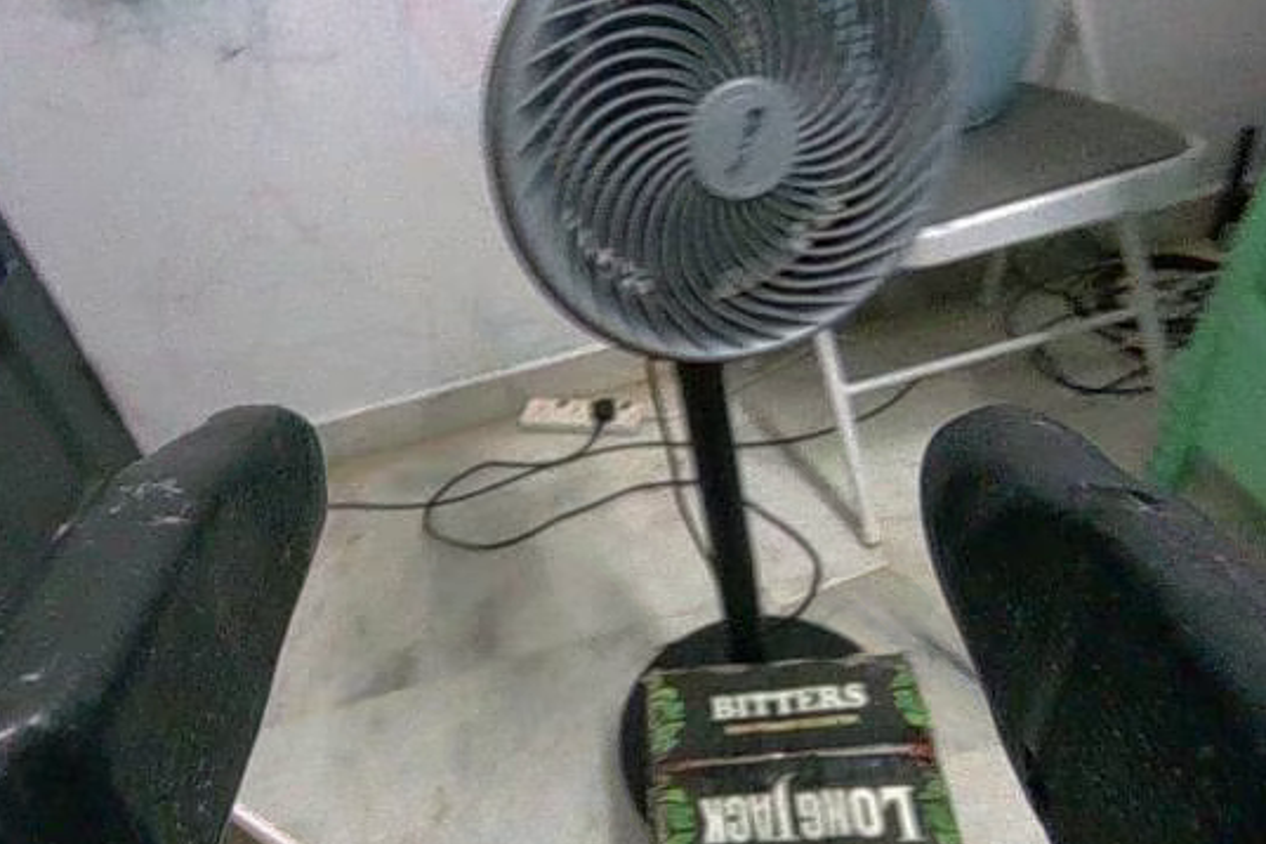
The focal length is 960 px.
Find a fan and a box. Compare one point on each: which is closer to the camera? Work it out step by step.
Fan: at (724, 90), depth ≈ 49.7 cm
Box: at (798, 786), depth ≈ 75.6 cm
Comparison: 49.7 < 75.6
Closer to the camera: fan
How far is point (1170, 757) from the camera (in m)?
0.063
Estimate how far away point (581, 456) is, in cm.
135.1
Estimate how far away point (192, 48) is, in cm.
114.0
